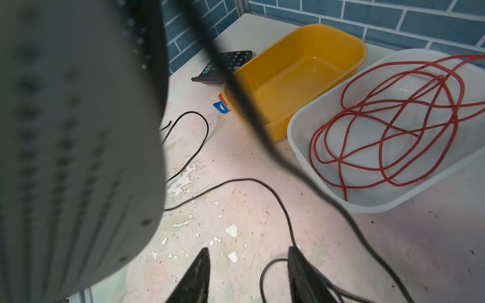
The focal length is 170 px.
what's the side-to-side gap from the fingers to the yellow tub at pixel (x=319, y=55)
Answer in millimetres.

I'd say 164 millimetres to the right.

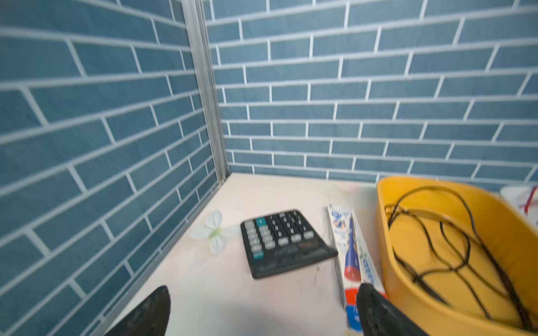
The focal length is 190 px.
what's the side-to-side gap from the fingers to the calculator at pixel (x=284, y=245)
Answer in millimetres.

I'd say 38 millimetres to the right.

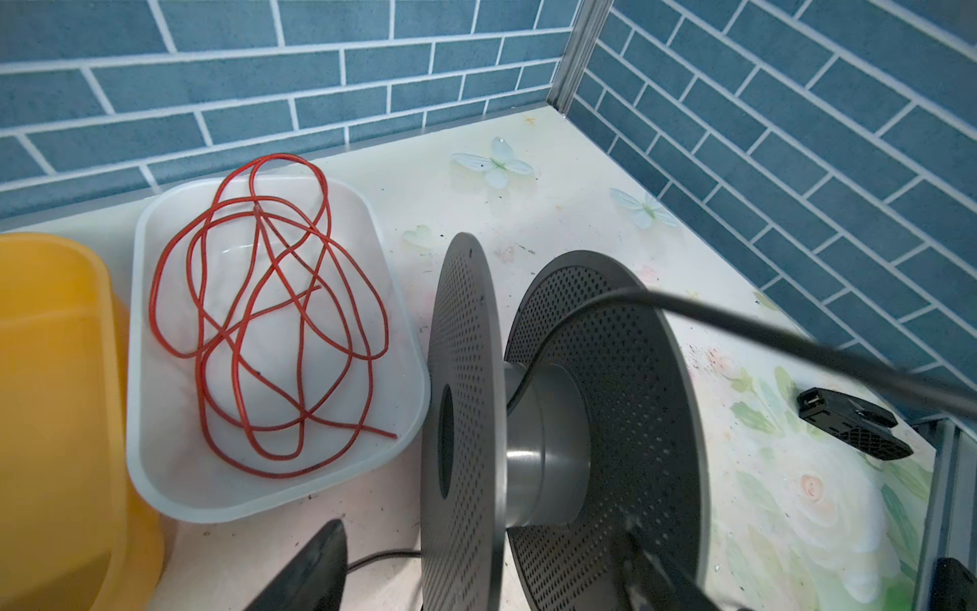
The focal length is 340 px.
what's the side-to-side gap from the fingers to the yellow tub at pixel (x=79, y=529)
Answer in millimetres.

I'd say 237 millimetres to the left.

